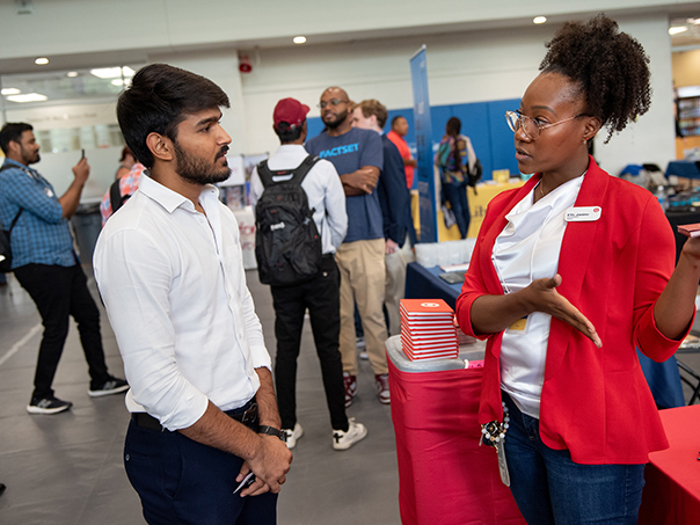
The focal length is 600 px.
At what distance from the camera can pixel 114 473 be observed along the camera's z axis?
3113 millimetres

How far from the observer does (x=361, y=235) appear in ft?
11.6

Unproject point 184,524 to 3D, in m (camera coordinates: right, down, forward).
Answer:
(-0.34, 0.55, 1.25)

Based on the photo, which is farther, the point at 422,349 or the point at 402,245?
the point at 402,245

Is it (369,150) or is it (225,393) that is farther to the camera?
(369,150)

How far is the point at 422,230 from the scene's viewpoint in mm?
5786

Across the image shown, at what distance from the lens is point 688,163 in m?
9.76

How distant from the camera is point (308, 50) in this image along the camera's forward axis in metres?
10.5

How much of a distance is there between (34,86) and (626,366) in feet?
37.2

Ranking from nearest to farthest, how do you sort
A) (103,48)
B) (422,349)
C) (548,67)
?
(548,67) → (422,349) → (103,48)

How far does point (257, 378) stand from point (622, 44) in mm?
1048

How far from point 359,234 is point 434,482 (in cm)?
186

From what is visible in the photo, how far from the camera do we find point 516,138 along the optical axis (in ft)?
4.16

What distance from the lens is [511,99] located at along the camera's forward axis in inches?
425

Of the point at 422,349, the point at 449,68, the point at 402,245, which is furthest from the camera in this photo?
the point at 449,68

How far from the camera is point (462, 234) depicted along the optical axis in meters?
7.33

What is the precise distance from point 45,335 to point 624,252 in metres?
3.67

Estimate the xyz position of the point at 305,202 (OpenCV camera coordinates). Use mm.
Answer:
(-214, -291, 2896)

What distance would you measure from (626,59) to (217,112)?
836 millimetres

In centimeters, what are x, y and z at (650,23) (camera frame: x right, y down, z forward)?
(508, -403, 1004)

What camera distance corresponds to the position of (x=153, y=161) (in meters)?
1.25

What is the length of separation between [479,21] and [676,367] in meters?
8.03
